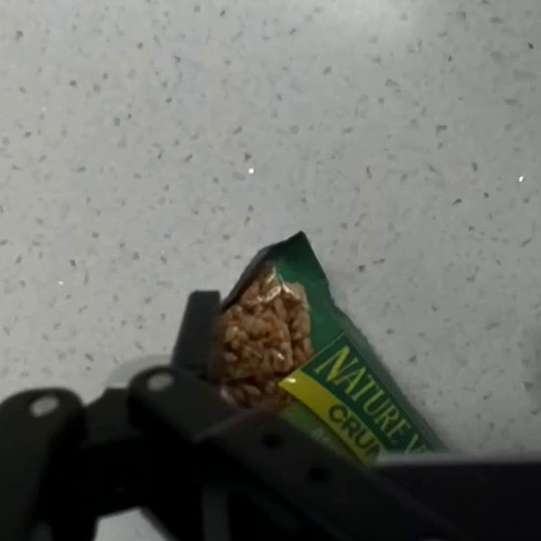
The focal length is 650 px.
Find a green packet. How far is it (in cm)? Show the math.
Position in the image: (349, 408)
Endpoints: (285, 393), (366, 340)
Size in pixels = √((366 − 285)² + (393 − 340)²) = 97 px
True size ≈ 3.0 cm
Depth = focal length × true size / size in pixels = 650 × 3.0 / 97 = 20.1 cm
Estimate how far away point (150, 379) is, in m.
0.11
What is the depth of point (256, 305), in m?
0.19
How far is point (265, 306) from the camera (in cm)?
19.3
